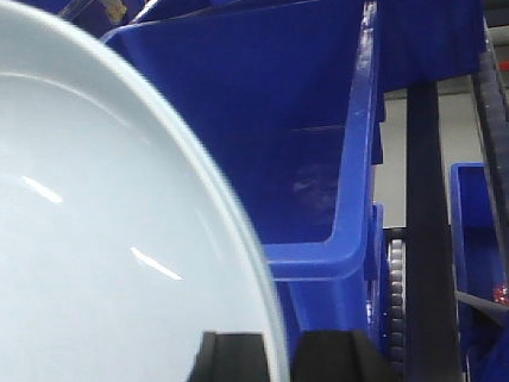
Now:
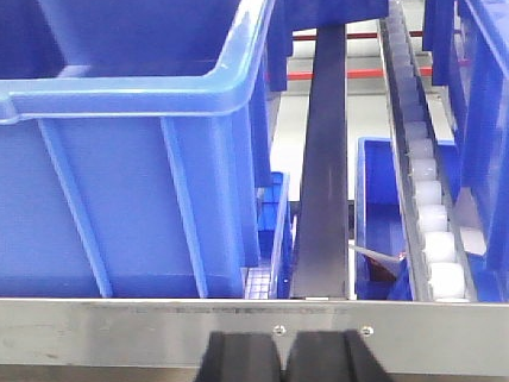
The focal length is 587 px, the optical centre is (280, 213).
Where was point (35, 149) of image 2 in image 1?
hidden
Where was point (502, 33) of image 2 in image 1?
out of view
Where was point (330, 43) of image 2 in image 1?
[421, 104]
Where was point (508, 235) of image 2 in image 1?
out of view
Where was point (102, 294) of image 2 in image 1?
out of view
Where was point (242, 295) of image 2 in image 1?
out of view
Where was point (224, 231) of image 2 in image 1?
hidden
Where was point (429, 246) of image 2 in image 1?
out of view
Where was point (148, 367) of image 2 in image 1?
out of view
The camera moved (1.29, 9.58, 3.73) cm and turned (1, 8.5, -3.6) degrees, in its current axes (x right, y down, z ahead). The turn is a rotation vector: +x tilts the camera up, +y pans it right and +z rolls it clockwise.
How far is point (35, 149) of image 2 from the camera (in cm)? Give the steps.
In image 1: hidden, so can't triangulate
Depth ≈ 33.9 cm
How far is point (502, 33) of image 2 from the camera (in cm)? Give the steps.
In image 1: out of view, so can't triangulate
Depth ≈ 32.4 cm
